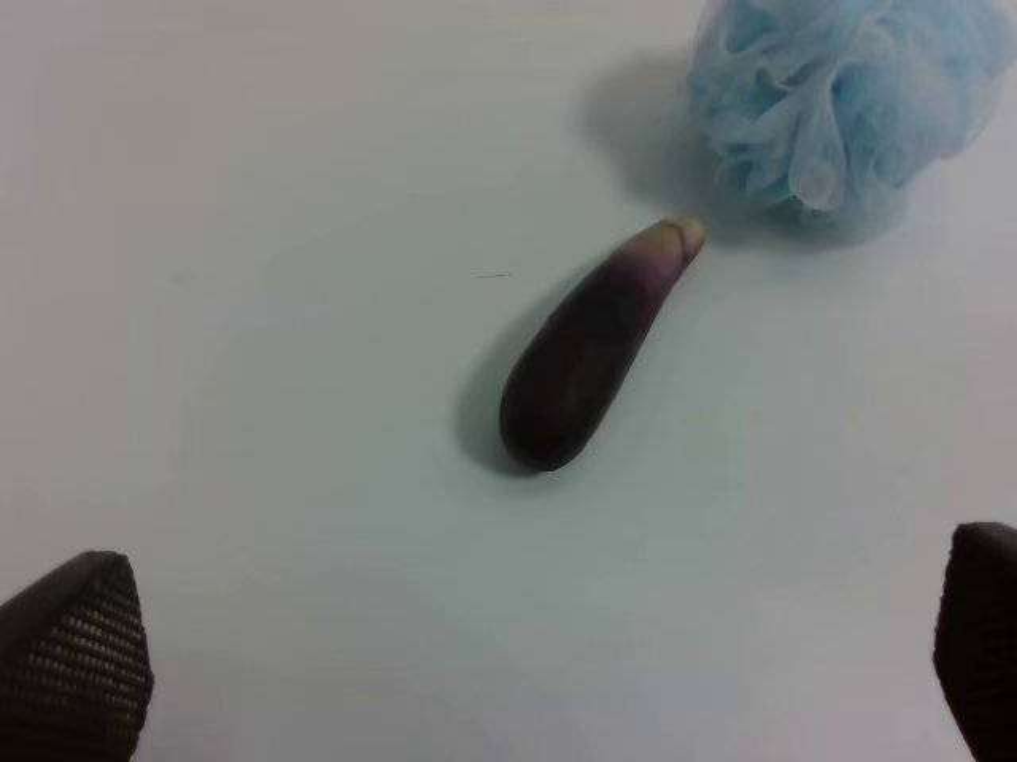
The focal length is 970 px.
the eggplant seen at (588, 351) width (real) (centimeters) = 3.9
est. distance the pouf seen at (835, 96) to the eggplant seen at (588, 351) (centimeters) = 15.0
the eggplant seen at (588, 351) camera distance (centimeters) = 38.7
